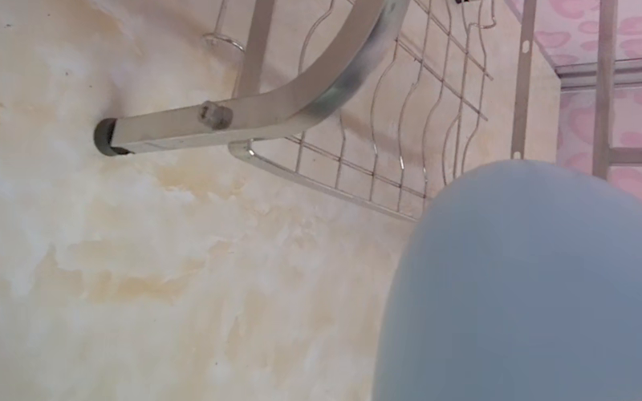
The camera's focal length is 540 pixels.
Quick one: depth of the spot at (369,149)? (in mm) 411
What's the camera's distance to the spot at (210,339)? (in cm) 30.6
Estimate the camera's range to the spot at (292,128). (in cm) 18.1
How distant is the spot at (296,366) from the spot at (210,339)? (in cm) 7.5
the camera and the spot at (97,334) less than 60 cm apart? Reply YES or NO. YES.
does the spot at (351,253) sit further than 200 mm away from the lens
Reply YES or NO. YES.
